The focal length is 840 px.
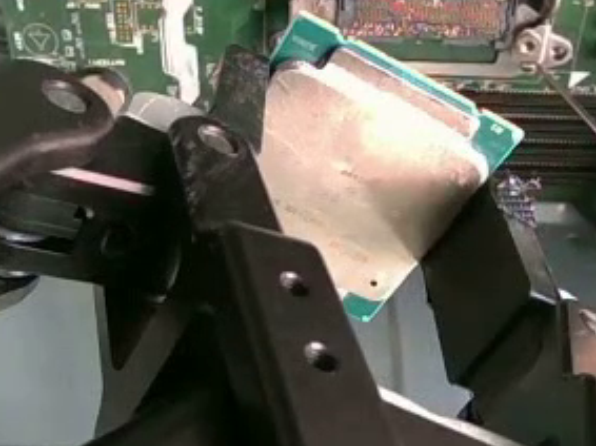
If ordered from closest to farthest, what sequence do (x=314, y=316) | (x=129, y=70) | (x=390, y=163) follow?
(x=314, y=316), (x=390, y=163), (x=129, y=70)

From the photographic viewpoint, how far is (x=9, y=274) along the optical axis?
11.1 centimetres

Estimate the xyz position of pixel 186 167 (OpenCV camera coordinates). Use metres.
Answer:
(-0.015, -0.007, 0.109)

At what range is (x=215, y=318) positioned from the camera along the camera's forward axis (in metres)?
0.089

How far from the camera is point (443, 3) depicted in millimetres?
272

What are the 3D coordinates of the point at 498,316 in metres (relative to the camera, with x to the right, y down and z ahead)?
(0.031, 0.014, 0.128)

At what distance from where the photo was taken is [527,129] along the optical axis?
0.303m

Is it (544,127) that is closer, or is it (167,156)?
(167,156)

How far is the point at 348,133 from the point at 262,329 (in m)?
0.067

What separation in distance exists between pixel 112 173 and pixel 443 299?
6.4 centimetres

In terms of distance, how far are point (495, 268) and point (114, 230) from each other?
60mm

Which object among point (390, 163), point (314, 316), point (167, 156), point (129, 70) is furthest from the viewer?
point (129, 70)

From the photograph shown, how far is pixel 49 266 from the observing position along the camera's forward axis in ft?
0.369

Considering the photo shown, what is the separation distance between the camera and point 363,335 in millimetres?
266

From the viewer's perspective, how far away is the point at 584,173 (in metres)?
0.314

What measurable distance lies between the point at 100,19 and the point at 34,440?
0.140m

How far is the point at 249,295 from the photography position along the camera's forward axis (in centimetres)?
8.5

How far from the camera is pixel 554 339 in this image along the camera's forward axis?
0.380ft

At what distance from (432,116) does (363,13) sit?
14.3 centimetres

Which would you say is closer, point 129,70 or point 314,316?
point 314,316

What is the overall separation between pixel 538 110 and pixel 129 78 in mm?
147

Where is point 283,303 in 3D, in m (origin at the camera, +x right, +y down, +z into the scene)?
(-0.001, 0.008, 0.086)
